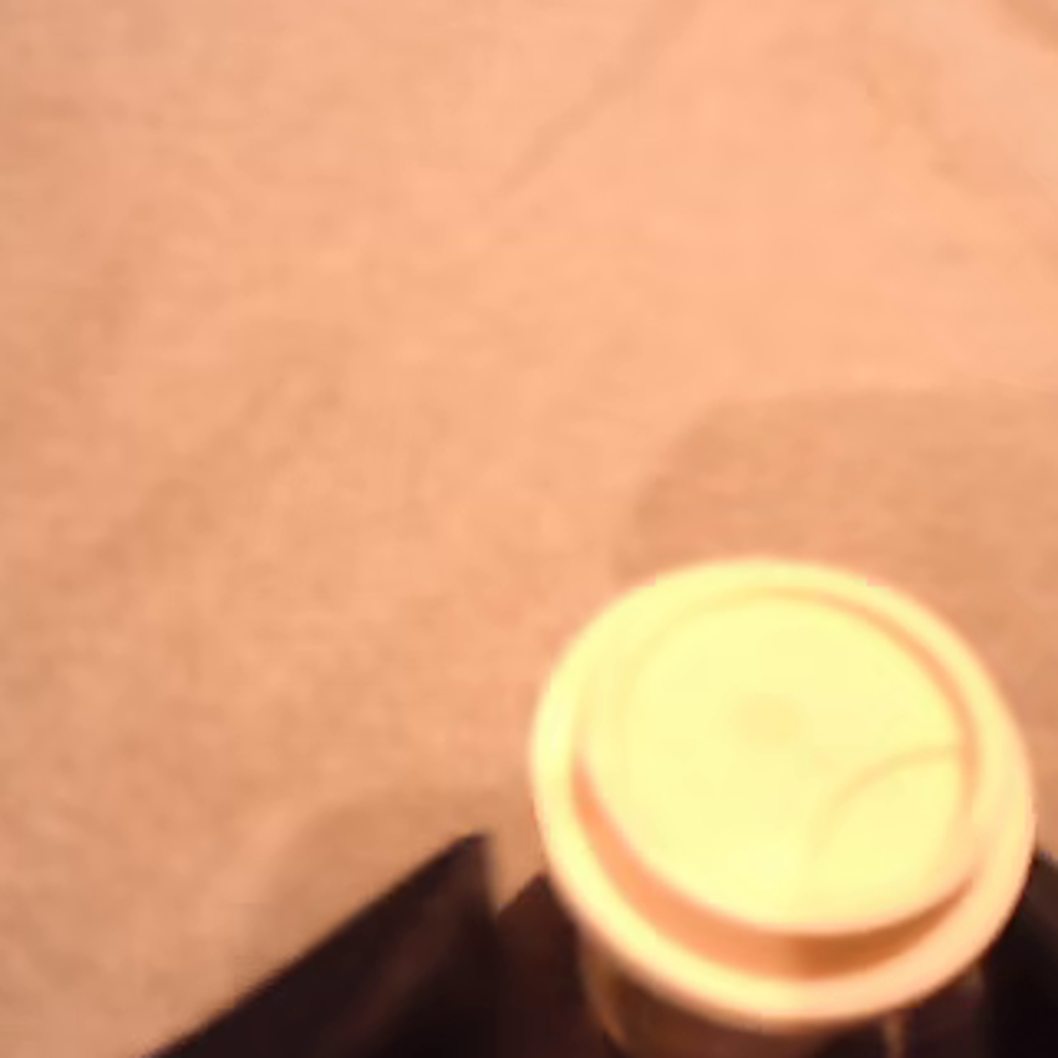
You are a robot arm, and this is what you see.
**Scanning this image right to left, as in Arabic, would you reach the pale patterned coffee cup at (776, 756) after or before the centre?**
Before.

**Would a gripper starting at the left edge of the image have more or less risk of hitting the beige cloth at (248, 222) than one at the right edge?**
More.

